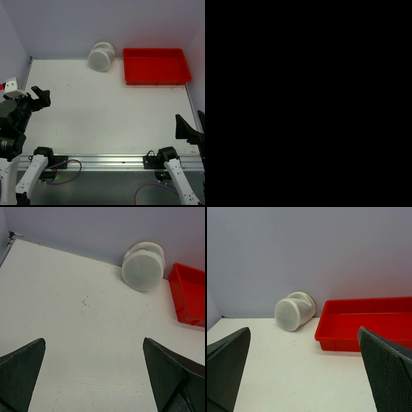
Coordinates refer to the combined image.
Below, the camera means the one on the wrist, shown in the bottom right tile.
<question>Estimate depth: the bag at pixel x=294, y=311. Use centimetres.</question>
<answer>Roughly 84.9 cm</answer>
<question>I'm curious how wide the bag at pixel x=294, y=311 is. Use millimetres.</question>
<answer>Roughly 149 mm</answer>
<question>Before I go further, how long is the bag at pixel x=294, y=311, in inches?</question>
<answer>Roughly 8.4 in</answer>
